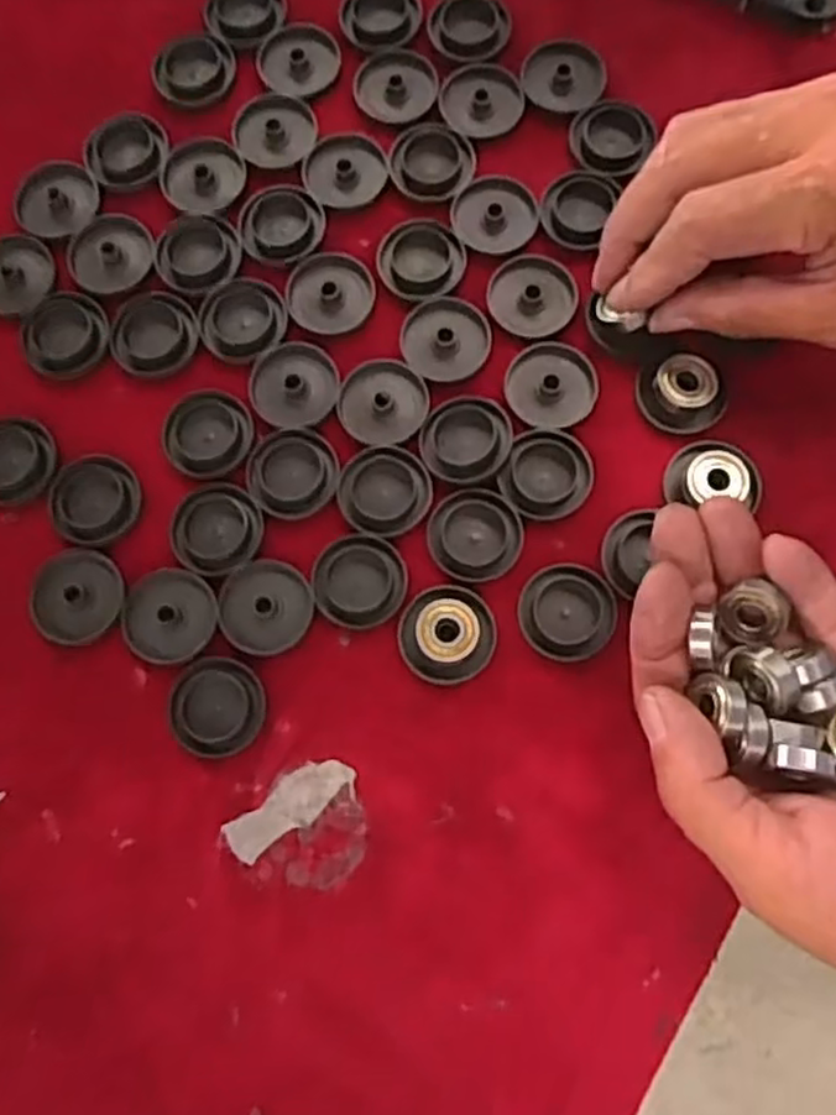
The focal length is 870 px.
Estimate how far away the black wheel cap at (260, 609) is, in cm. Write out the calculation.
Opposite edges: (266, 559), (266, 658)
Actual size ≈ 3.5 cm
Size in the image = 658 - 559 = 99 px
Distance from the camera = focal length * actual size / size in the image = 870 * 3.5 / 99 = 30.8 cm
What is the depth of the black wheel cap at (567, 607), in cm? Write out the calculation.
Opposite edges: (517, 613), (617, 613)
Actual size ≈ 3.5 cm
Size in the image = 617 - 517 = 100 px
Distance from the camera = focal length * actual size / size in the image = 870 * 3.5 / 100 = 30.4 cm
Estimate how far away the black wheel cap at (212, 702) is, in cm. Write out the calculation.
Opposite edges: (216, 657), (216, 760)
Actual size ≈ 3.6 cm
Size in the image = 760 - 657 = 103 px
Distance from the camera = focal length * actual size / size in the image = 870 * 3.6 / 103 = 30.4 cm
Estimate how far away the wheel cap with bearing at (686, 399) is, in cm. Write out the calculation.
Opposite edges: (635, 394), (726, 394)
Actual size ≈ 3.3 cm
Size in the image = 726 - 635 = 91 px
Distance from the camera = focal length * actual size / size in the image = 870 * 3.3 / 91 = 31.5 cm
